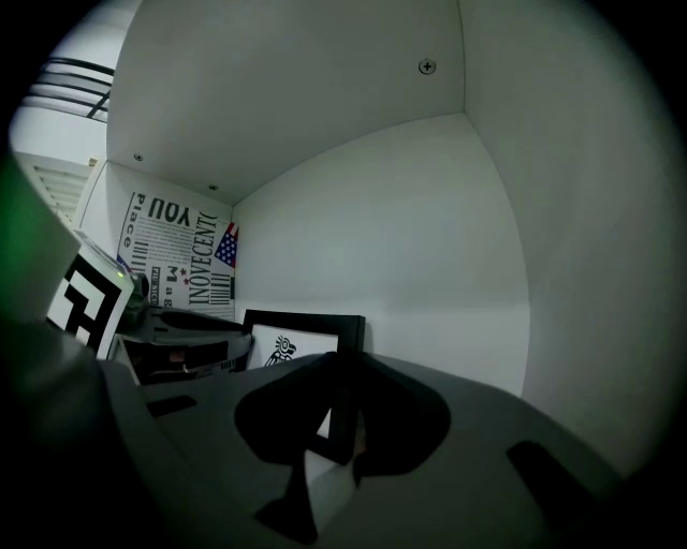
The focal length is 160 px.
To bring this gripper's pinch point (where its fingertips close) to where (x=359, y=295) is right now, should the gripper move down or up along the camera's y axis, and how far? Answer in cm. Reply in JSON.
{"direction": "up", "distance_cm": 3.5}

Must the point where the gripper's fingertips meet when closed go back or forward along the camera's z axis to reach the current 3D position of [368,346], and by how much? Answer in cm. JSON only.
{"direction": "forward", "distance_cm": 2.0}

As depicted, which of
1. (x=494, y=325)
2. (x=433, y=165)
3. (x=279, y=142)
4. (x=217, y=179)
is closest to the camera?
(x=494, y=325)

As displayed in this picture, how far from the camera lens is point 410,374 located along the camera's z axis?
7.1 cm

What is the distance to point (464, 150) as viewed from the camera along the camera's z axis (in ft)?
0.336

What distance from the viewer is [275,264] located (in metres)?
0.187

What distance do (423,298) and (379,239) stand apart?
2.31 inches

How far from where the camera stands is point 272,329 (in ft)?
0.484

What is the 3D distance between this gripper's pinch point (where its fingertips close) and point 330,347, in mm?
16

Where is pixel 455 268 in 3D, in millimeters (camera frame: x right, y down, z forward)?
(78, -4, 104)

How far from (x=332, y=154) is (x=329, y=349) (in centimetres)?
20.4

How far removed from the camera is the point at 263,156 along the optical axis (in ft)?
0.540

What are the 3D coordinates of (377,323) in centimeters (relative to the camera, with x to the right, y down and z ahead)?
(2.5, 3.9, 12.6)

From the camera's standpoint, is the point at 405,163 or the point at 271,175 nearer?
the point at 405,163

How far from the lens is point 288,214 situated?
0.609 ft

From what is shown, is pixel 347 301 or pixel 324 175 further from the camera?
pixel 324 175

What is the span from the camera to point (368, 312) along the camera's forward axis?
0.425ft

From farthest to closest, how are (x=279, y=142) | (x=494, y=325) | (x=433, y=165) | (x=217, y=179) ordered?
(x=217, y=179), (x=279, y=142), (x=433, y=165), (x=494, y=325)

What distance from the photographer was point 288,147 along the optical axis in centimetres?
15.8

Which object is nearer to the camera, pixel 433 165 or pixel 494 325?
pixel 494 325

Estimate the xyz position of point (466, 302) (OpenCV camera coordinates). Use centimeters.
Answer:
(8.5, 2.0, 9.9)

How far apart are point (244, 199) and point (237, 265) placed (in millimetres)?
119

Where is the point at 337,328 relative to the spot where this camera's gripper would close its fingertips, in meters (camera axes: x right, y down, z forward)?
(0.000, -0.011, 0.014)

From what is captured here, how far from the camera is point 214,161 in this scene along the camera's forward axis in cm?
15.2

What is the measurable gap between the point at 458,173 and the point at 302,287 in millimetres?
179

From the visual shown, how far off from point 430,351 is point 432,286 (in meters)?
0.048

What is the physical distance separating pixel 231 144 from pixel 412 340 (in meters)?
0.275
